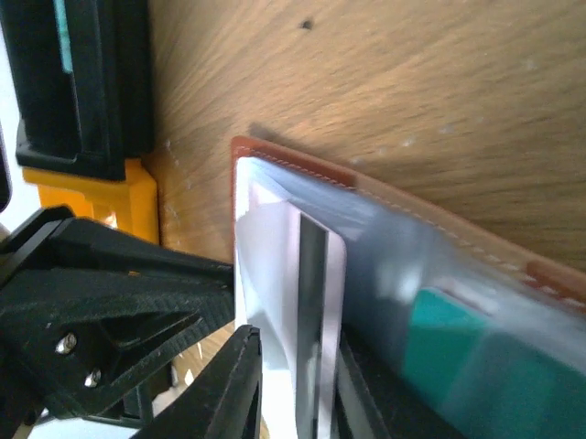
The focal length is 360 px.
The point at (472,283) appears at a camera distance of 6.3 cm.
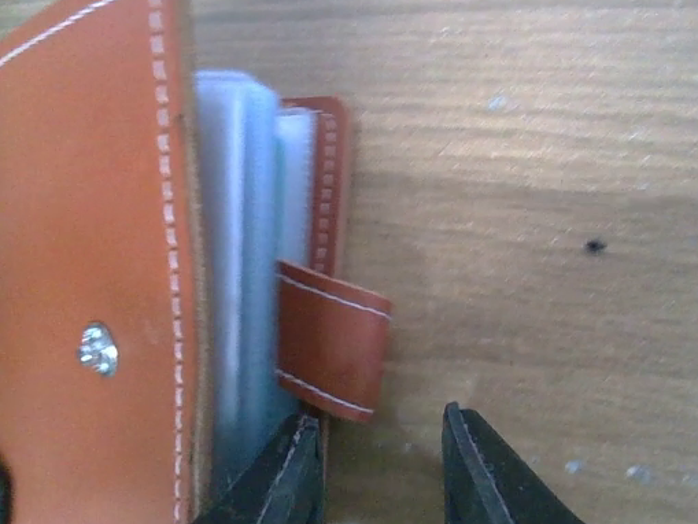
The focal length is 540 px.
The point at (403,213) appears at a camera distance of 10.6 cm.
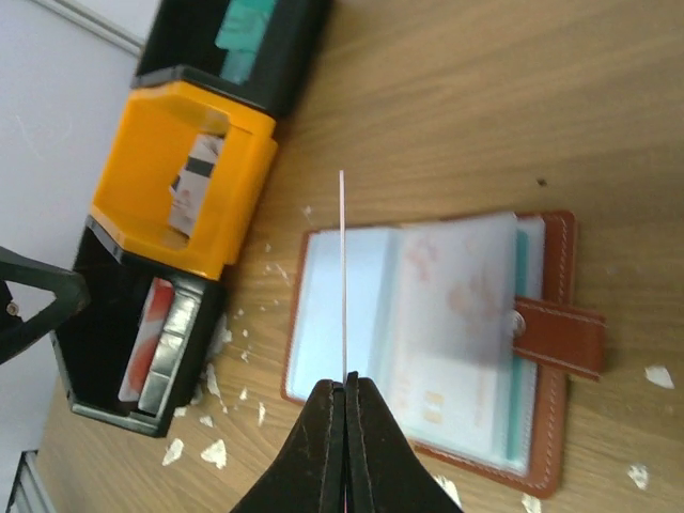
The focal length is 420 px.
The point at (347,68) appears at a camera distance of 28.4 cm.
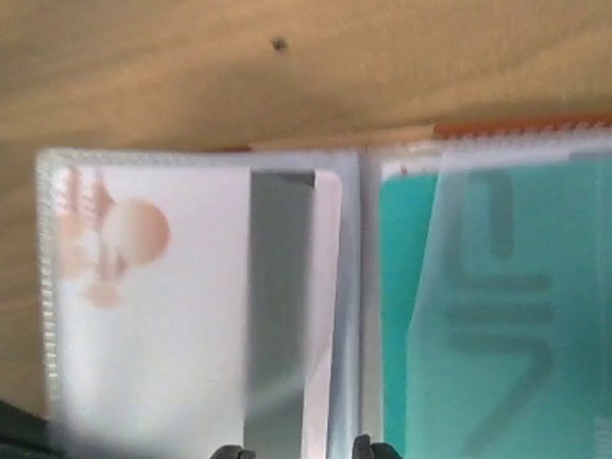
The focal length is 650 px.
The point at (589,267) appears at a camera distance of 12.4 cm.
